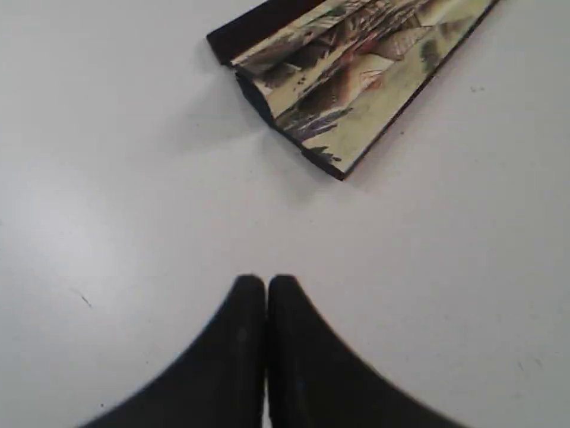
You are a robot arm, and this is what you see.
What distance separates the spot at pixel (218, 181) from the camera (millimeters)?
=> ~315 mm.
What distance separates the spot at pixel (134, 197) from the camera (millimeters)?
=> ~322 mm.
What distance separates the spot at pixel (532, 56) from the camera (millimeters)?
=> ~317 mm.
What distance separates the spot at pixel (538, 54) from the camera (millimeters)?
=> ~317 mm.
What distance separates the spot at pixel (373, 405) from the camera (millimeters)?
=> ~66 mm.
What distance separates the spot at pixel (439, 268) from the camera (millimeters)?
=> ~277 mm.
